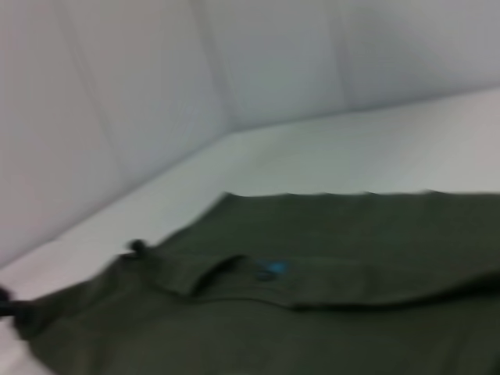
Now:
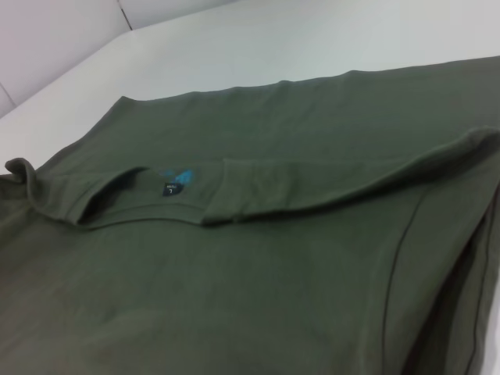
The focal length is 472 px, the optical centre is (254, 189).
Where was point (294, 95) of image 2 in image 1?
[375, 206]
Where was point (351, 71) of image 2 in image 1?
[429, 190]
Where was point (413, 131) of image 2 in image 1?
[478, 251]
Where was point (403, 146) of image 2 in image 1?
[468, 263]
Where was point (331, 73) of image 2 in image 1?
[410, 190]
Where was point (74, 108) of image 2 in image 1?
[186, 196]
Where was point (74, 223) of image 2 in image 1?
[185, 295]
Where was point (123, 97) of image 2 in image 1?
[226, 192]
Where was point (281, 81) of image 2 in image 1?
[365, 192]
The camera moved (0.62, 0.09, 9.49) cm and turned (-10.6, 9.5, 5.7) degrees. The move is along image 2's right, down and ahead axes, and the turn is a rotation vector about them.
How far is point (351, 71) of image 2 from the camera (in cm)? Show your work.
In image 1: (429, 190)
Lens distortion: small
Without the rotation = (429, 190) rotated by (10.6, -9.5, -5.7) degrees = (342, 90)
Shift in y = 90 - 71 = 19 px
Pixels from centre = 90 - 189 = -99 px
Depth = (focal length * move down - pixels from centre * move ahead) / shift = (472 * 0.09 - (-99) * 9.49) / 19 = (42.48 - (-939.51)) / 19 = 981.99 / 19 = 51.7 cm
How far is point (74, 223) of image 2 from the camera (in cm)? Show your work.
In image 1: (185, 295)
Lens distortion: small
Without the rotation = (185, 295) rotated by (10.6, -9.5, -5.7) degrees = (112, 218)
Shift in x = 112 - 74 = 38 px
Pixels from centre = 112 - 254 = -142 px
Depth = (focal length * move right - pixels from centre * move ahead) / shift = (472 * 0.62 - (-142) * 9.49) / 38 = (292.64 - (-1347.58)) / 38 = 1640.22 / 38 = 43.2 cm
